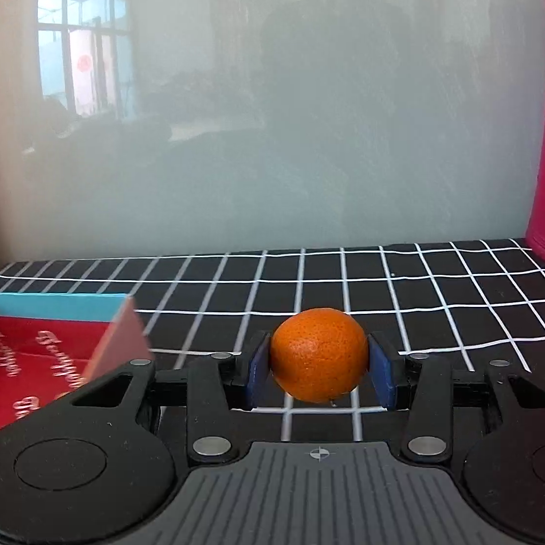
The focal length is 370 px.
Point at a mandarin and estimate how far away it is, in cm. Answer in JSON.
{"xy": [318, 347], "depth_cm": 11.9}
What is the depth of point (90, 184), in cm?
38.1
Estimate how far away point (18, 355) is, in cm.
21.6
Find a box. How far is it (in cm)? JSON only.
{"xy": [10, 347], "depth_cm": 21.7}
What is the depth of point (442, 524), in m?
0.041
